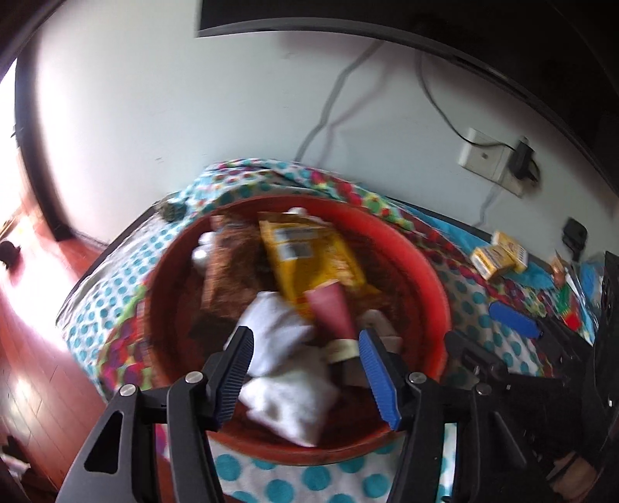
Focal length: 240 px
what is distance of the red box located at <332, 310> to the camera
Roughly 18.0 centimeters from the viewpoint.
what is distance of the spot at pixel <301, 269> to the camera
Roughly 23.0 centimeters from the viewpoint.
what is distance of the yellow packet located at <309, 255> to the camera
Roughly 24.1 centimeters from the viewpoint.
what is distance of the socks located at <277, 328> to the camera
Roughly 15.8 centimeters from the viewpoint.
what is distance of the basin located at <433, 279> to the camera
Roughly 25.5 centimeters from the viewpoint.
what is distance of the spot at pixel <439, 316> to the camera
Roughly 22.9 centimeters from the viewpoint.
